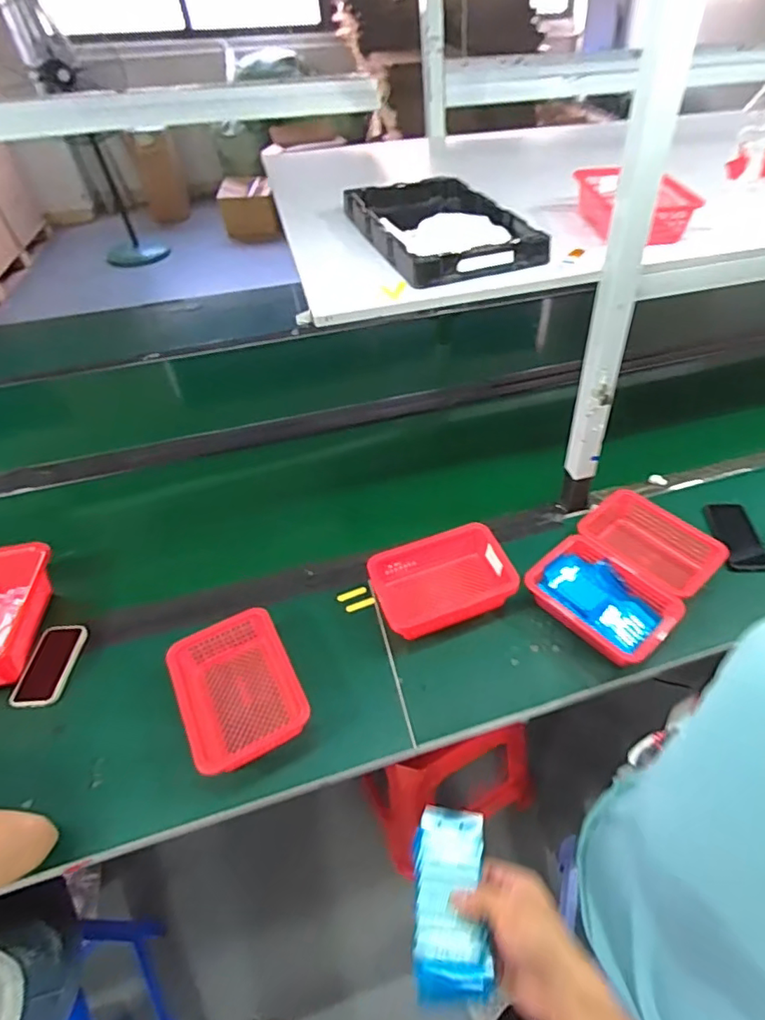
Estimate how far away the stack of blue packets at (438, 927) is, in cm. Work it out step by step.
Edge pixels: (444, 808), (456, 1001)
Actual size ~ 16.1 cm
Size in pixels = sqrt((456 - 444)**2 + (1001 - 808)**2) = 193 px
Focal length ~ 560 px
Depth = focal length * actual size / size in pixels = 560 * 16.1 / 193 = 46.7 cm
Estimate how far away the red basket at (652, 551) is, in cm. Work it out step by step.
Edge pixels: (593, 508), (712, 577)
Actual size ~ 25.1 cm
Size in pixels = sqrt((712 - 593)**2 + (577 - 508)**2) = 138 px
Depth = focal length * actual size / size in pixels = 560 * 25.1 / 138 = 101.9 cm
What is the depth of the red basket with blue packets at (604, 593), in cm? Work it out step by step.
Edge pixels: (543, 555), (660, 645)
Actual size ~ 24.6 cm
Size in pixels = sqrt((660 - 543)**2 + (645 - 555)**2) = 148 px
Depth = focal length * actual size / size in pixels = 560 * 24.6 / 148 = 93.1 cm
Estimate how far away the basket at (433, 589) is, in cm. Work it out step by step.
Edge pixels: (378, 605), (509, 558)
Actual size ~ 24.0 cm
Size in pixels = sqrt((509 - 378)**2 + (605 - 558)**2) = 139 px
Depth = focal length * actual size / size in pixels = 560 * 24.0 / 139 = 96.7 cm
